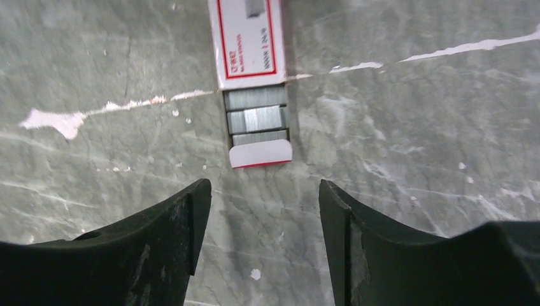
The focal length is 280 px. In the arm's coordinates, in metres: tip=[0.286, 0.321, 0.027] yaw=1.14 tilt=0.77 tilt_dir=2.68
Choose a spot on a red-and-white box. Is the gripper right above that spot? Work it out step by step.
Red-and-white box: pixel (246, 19)
Spot straight below the gripper: (264, 179)
Offset right in the image ≈ -0.008 m
Offset up in the image ≈ 0.087 m
Image right, in the arm's axes = (cos(yaw), sin(yaw)) = (cos(1.14), sin(1.14)) = (0.418, 0.909)
Image up, in the arm's axes = (-sin(yaw), cos(yaw)) = (-0.909, 0.418)
Move = offset right × image right + offset up × image up = -0.008 × (0.418, 0.909) + 0.087 × (-0.909, 0.418) = (-0.082, 0.029) m
Goal = tip + move = (0.286, 0.321) + (-0.082, 0.029) = (0.204, 0.350) m
Length of the move = √((-0.082)² + 0.029²) = 0.087 m
Lined up (within 0.02 m)? 0.087 ≥ 0.02, so no
